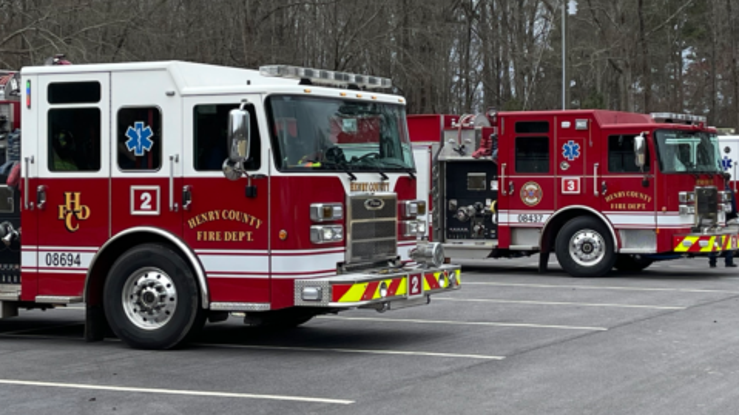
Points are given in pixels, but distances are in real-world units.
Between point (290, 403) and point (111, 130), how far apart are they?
3958 mm

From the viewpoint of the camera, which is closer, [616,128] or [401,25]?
[616,128]

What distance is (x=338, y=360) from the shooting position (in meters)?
10.8

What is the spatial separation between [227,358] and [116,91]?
282cm

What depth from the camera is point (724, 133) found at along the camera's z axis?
25072 millimetres

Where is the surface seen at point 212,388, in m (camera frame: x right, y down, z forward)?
(-1.26, 1.45, 9.41)

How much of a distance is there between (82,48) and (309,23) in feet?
41.7

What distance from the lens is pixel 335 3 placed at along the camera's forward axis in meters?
34.8

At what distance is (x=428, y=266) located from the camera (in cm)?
1192

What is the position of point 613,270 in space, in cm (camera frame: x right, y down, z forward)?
(437, 114, 2053)

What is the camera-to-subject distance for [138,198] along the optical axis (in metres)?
11.3

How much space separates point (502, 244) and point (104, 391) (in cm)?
1148

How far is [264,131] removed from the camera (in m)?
10.6

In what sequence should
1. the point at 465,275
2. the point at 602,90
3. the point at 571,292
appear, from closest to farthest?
the point at 571,292, the point at 465,275, the point at 602,90

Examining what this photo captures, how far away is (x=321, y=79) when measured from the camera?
1135 centimetres

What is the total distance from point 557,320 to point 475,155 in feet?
22.8

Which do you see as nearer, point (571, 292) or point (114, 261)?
point (114, 261)

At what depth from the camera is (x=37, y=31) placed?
24.7 metres

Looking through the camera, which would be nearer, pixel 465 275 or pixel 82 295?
pixel 82 295

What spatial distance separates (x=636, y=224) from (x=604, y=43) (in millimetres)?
26110

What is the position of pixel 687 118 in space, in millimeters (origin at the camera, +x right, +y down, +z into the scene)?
(5351, -1504, 19174)

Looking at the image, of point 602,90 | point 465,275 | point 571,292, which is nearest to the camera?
point 571,292

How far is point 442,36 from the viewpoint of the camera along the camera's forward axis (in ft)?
129
